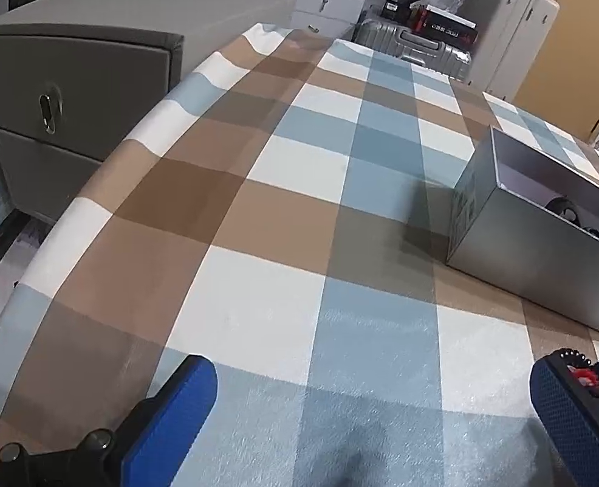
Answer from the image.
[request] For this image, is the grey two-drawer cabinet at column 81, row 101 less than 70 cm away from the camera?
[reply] yes
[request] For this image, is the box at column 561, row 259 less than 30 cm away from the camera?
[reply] yes
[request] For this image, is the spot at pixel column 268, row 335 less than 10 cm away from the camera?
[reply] no
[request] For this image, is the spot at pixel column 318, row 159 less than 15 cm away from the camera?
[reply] no
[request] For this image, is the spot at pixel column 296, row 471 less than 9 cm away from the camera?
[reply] no
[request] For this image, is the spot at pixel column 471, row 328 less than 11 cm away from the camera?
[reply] no
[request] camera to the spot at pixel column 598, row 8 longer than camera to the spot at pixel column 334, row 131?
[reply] yes
